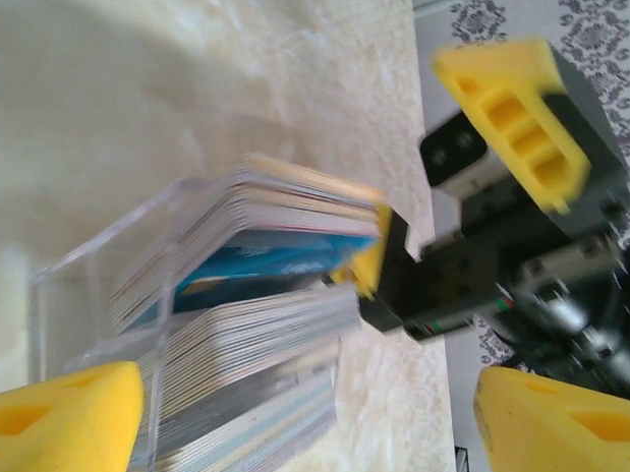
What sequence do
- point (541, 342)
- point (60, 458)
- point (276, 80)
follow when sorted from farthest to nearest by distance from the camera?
point (276, 80)
point (541, 342)
point (60, 458)

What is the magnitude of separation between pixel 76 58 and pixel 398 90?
0.38 metres

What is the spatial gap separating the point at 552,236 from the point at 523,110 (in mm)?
63

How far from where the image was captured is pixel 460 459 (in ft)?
2.15

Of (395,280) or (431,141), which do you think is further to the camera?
(431,141)

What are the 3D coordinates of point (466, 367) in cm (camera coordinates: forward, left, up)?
(64.6, -24.5, -21.3)

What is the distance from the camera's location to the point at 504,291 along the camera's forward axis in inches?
6.39

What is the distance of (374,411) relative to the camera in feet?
1.13

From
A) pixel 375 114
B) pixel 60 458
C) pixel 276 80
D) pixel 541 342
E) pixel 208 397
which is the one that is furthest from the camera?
pixel 375 114

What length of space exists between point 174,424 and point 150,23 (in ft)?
0.51

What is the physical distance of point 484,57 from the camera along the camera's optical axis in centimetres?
13.1

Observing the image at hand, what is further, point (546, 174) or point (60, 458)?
point (546, 174)

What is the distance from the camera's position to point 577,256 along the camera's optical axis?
15.0cm

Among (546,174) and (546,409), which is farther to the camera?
(546,174)

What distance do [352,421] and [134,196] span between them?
243 millimetres

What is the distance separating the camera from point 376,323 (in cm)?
19.9

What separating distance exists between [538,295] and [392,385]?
0.26m

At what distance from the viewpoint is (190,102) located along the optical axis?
0.18 meters

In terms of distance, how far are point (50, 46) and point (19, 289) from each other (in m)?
0.08

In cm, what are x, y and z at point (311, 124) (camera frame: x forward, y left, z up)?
(27.9, 0.2, 7.7)

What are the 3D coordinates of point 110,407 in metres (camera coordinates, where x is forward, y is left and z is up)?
(0.079, 0.041, -0.034)

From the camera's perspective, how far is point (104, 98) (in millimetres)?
145

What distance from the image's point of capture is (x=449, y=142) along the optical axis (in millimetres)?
237
